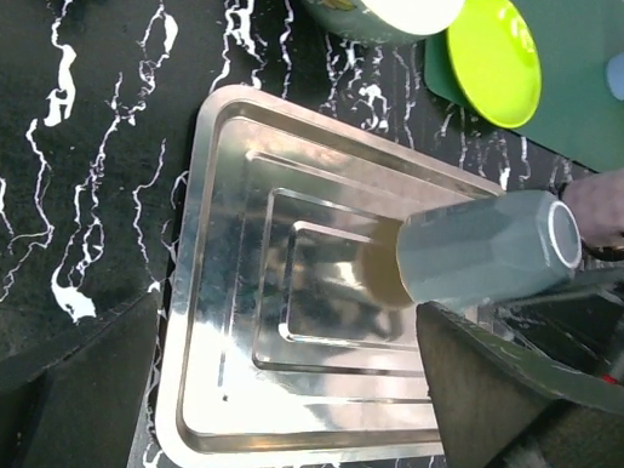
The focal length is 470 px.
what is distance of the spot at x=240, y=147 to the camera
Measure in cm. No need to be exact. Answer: Roughly 34 cm from the viewpoint.
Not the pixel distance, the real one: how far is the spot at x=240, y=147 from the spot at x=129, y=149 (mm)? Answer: About 78 mm apart.
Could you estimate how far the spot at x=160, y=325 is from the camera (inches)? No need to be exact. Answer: The depth is 11 in.
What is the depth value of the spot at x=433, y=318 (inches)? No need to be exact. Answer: Somewhere near 5 in.
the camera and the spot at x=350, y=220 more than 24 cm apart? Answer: yep
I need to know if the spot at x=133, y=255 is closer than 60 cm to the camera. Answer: yep
